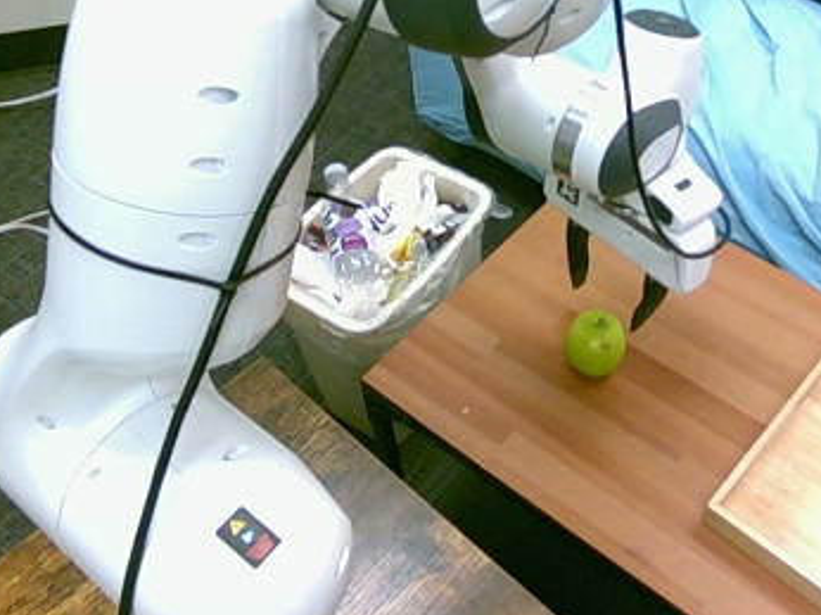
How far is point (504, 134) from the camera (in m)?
0.816
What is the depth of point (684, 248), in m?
0.879
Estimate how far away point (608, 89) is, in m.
0.779
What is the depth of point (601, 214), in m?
0.963
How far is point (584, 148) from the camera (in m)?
0.771
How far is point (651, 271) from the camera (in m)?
0.948
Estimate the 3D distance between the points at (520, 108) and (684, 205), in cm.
18.6
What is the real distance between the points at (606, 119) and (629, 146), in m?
0.029
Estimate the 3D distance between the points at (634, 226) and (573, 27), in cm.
37.5
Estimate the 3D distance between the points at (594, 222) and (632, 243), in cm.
5.2
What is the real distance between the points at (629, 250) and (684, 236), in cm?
8.5
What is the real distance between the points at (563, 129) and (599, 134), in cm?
3.2
